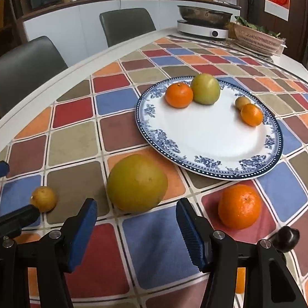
Prompt: What is the depth value of the large yellow-green citrus at (137, 183)?
Response: Approx. 5 inches

Prompt: I want to know how far the loose mandarin at (239, 206) is from the camera.
Response: Approx. 4 inches

Prompt: If I drew a straight line from the loose mandarin at (239, 206) to the smaller mandarin at (251, 114), how long would it be?
Response: Approx. 6 inches

Prompt: What does the large yellow-green citrus at (137, 183) measure across?
Response: Approx. 2 inches

